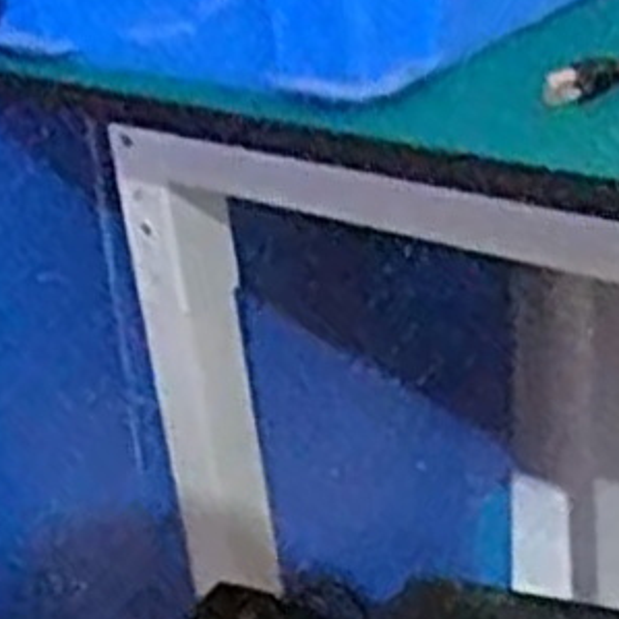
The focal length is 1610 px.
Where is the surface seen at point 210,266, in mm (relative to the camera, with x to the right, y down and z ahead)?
(-54, -23, 885)

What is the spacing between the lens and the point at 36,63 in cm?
79.4

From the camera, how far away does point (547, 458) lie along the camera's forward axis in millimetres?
1394

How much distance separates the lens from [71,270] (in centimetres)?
88.6

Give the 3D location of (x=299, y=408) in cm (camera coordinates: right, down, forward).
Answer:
(-0.8, 8.1, 130.9)

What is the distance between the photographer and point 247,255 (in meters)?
1.216

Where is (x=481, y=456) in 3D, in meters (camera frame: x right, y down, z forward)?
(0.149, 0.127, 1.386)

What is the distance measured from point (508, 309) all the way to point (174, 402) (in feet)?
1.590

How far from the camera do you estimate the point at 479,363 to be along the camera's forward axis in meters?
1.351

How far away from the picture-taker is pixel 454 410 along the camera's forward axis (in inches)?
53.69

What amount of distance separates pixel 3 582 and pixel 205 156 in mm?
273

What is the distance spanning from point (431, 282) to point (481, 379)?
0.353ft

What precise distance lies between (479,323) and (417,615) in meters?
0.763

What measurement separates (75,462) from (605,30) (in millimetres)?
380

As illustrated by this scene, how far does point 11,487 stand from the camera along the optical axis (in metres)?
0.909

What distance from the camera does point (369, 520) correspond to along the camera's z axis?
1.382m

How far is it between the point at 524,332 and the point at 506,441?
10.5cm

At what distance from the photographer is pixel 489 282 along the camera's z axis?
1325mm
